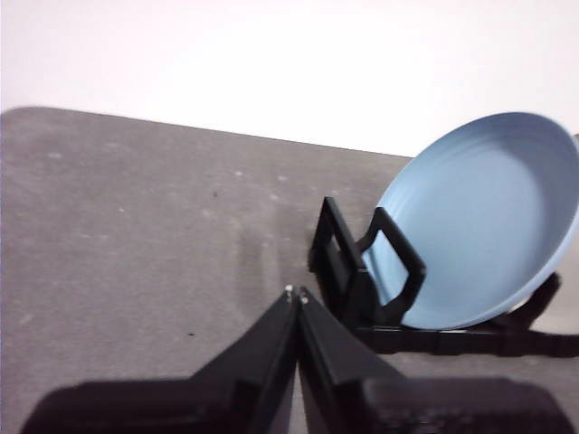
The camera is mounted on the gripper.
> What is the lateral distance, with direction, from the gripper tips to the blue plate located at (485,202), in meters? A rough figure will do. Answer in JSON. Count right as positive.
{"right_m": 0.16}
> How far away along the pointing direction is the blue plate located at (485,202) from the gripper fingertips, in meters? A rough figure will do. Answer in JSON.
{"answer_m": 0.22}
